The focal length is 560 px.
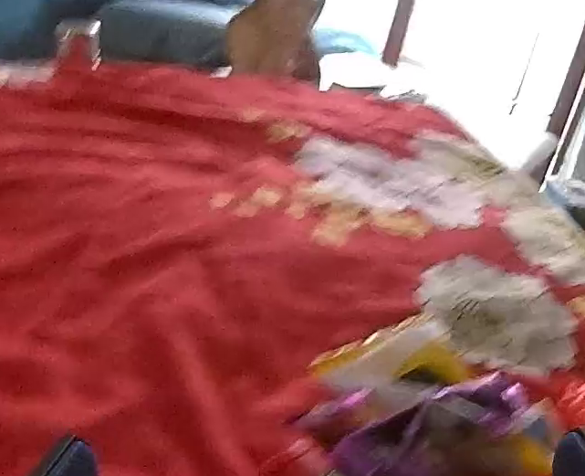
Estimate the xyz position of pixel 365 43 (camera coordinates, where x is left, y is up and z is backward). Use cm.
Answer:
(-28.4, 78.1, -214.8)

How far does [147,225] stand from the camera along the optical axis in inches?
12.78

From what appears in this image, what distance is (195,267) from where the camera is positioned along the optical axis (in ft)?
0.984

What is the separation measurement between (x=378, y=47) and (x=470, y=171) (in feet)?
6.636

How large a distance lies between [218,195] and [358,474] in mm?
233

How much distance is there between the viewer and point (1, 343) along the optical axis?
226mm

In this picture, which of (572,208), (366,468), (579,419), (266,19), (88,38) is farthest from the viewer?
(572,208)

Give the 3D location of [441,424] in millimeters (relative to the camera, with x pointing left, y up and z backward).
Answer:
(-55, -68, -194)

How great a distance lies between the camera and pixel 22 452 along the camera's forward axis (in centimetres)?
18.1

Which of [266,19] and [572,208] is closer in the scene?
[266,19]

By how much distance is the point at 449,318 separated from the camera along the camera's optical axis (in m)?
0.314

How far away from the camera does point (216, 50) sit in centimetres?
161.2

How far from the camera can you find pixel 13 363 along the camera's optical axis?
218mm

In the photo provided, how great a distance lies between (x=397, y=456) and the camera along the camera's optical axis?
18.5cm

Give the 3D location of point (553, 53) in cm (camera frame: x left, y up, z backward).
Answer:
(-105.6, 78.0, -205.4)

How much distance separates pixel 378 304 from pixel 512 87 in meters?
2.204

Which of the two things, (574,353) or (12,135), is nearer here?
(574,353)

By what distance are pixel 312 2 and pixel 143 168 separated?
706 millimetres

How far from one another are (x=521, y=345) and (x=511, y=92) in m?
2.177

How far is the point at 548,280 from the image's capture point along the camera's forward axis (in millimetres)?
367

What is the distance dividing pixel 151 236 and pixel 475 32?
2.271 meters

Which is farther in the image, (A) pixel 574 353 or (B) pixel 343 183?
(B) pixel 343 183

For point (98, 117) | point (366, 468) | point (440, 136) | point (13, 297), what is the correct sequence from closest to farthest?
point (366, 468) < point (13, 297) < point (98, 117) < point (440, 136)
